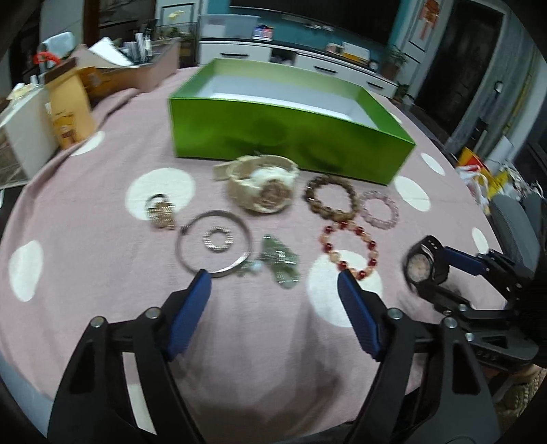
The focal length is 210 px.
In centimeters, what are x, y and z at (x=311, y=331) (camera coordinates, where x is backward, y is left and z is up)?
(-13.5, -2.8, -8.3)

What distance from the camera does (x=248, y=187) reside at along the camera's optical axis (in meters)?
0.166

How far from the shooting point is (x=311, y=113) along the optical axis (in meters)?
0.178

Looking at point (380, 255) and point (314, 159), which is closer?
point (380, 255)

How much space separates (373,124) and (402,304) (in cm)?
27.0

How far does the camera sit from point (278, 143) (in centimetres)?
20.8

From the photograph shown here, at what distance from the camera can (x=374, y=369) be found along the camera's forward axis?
11.9 centimetres

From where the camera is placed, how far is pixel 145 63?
0.898 ft

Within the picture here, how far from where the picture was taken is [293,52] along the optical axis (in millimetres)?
1463

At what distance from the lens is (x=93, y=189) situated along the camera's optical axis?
168 millimetres

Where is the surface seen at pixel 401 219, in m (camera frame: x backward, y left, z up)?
(-0.223, -0.156, -0.004)

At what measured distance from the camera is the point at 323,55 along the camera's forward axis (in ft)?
4.774

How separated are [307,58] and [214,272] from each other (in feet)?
6.571

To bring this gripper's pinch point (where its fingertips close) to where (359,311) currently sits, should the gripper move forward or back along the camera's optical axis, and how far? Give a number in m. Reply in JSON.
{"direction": "back", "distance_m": 0.048}

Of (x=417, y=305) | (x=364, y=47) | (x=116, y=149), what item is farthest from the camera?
(x=364, y=47)

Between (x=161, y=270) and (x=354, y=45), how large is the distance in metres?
2.534

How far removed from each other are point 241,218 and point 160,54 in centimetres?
42.1

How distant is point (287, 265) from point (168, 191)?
0.132m

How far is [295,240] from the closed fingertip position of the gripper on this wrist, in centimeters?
5.5

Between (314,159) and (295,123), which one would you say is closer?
(295,123)

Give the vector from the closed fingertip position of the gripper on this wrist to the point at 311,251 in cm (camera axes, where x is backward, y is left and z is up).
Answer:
(-4.6, -3.3, 0.5)

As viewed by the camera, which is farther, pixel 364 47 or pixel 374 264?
pixel 364 47

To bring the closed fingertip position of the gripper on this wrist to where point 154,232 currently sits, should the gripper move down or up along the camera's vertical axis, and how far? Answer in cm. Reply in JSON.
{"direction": "up", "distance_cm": 2.1}

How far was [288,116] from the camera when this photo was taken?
18.1 centimetres

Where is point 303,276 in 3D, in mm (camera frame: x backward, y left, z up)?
(-161, -23, -48)

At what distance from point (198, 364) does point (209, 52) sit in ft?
6.404

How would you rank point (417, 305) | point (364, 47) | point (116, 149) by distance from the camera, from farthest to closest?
point (364, 47) > point (116, 149) > point (417, 305)
